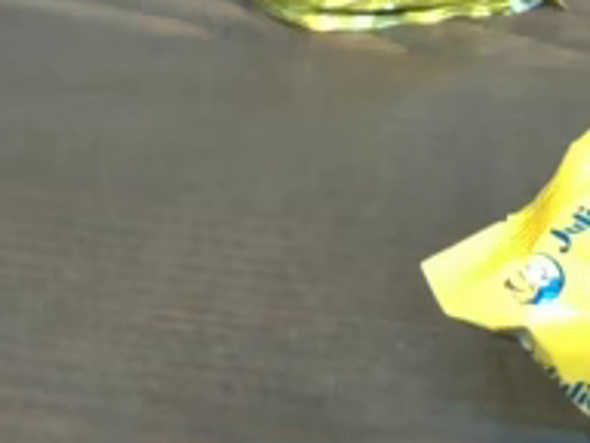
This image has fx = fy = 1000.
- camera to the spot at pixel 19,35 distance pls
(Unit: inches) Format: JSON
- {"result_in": 13.1}
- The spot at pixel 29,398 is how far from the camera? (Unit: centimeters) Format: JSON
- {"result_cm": 25.3}
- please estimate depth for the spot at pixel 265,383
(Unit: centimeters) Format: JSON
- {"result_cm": 24.7}
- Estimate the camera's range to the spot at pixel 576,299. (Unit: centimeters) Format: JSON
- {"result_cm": 21.9}
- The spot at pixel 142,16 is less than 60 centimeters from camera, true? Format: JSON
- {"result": true}
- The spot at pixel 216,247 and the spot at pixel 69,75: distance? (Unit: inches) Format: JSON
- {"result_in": 3.2}
